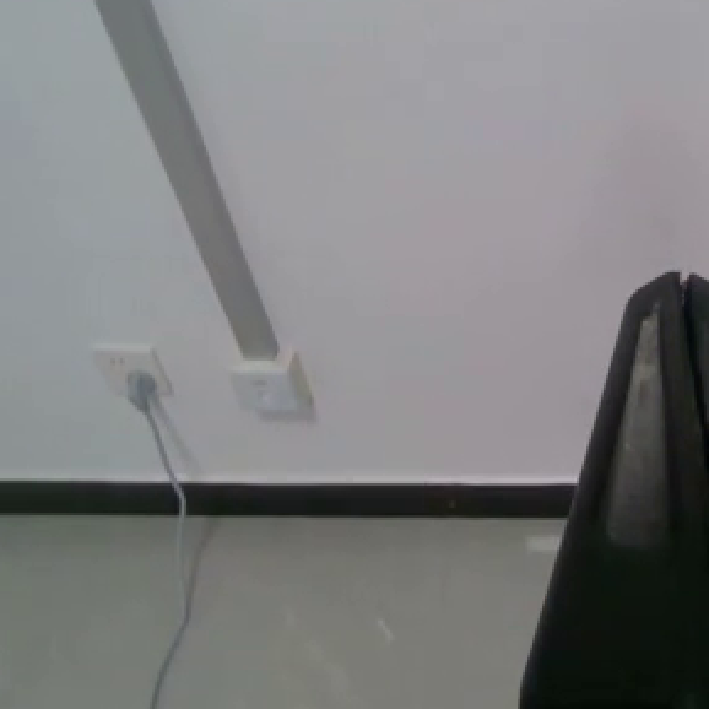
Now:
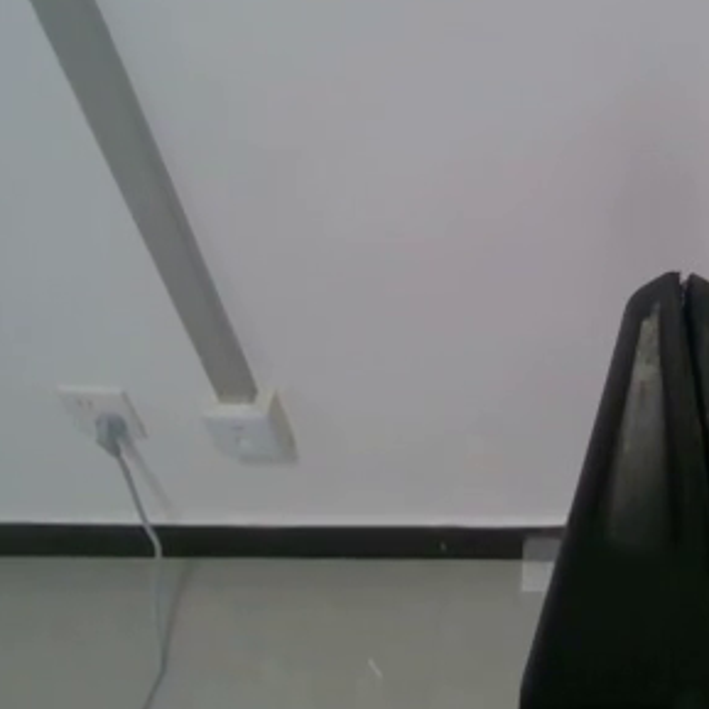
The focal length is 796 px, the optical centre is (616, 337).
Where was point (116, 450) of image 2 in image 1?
[145, 406]
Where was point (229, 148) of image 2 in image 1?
[259, 113]
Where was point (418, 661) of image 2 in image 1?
[429, 611]
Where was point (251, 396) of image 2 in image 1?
[273, 353]
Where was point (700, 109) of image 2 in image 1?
[694, 75]
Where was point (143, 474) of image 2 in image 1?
[169, 431]
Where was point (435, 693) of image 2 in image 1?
[446, 640]
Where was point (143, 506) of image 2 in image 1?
[170, 464]
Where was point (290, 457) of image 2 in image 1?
[309, 415]
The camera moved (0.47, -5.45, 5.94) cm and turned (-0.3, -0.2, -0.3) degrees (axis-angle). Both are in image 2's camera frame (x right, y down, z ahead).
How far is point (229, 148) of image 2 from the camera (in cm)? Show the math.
Same point in image 1: (259, 113)
Lens distortion: small
With the camera's turn undone = (259, 113) rotated by (0.3, 0.2, 0.3) degrees = (263, 107)
Disparity in y = 107 - 148 = -41 px
Pixels from centre = 107 - 337 = -230 px
Depth = (focal length · move down - pixels from centre · move ahead) / disparity = (796 · (-5.45) - (-230) · 5.94) / (-41) = (-4338.2 - (-1366.2)) / (-41) = -2972 / (-41) = 72.5 cm
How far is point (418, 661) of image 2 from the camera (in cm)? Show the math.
Same point in image 1: (429, 611)
Lens distortion: small
With the camera's turn undone = (429, 611) rotated by (0.3, 0.2, 0.3) degrees = (431, 605)
Disparity in y = 605 - 661 = -56 px
Pixels from centre = 605 - 337 = 268 px
Depth = (focal length · move down - pixels from centre · move ahead) / disparity = (796 · (-5.45) - 268 · 5.94) / (-56) = (-4338.2 - 1591.92) / (-56) = -5930.12 / (-56) = 105.9 cm
